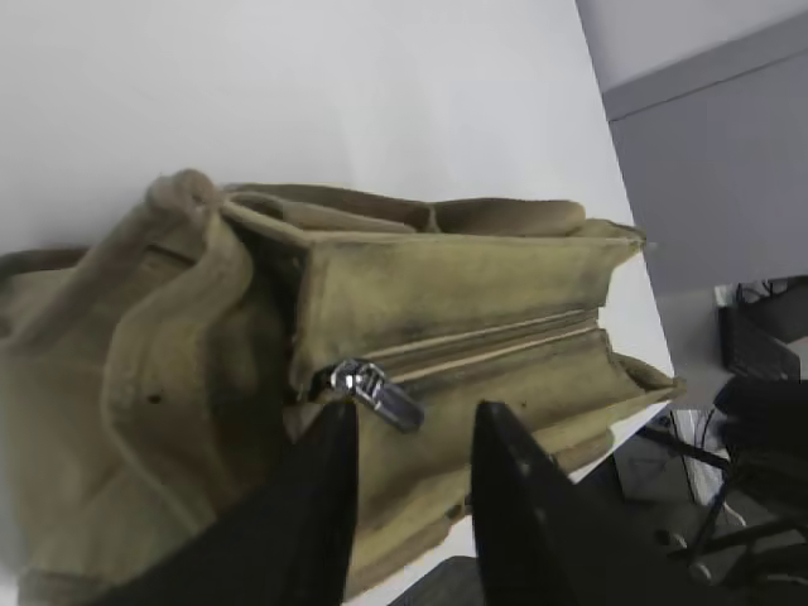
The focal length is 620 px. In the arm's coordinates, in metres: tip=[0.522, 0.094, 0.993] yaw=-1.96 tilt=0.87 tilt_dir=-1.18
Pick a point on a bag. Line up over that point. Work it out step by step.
Bag: pixel (169, 352)
Spot straight below the gripper: (282, 450)
Gap right in the image ≈ -0.029 m
Gap up in the image ≈ 0.024 m
Image right, in the arm's axes = (cos(yaw), sin(yaw)) = (cos(-1.96), sin(-1.96)) = (-0.379, -0.925)
Image up, in the arm's axes = (-sin(yaw), cos(yaw)) = (0.925, -0.379)
Move = gap right × image right + gap up × image up = -0.029 × (-0.379, -0.925) + 0.024 × (0.925, -0.379) = (0.033, 0.018) m
New position = tip + move = (0.522, 0.094) + (0.033, 0.018) = (0.555, 0.112) m
Length of the move = √(0.033² + 0.018²) = 0.038 m
Lined up before the move (within 0.02 m)? 0.038 ≥ 0.02, so no
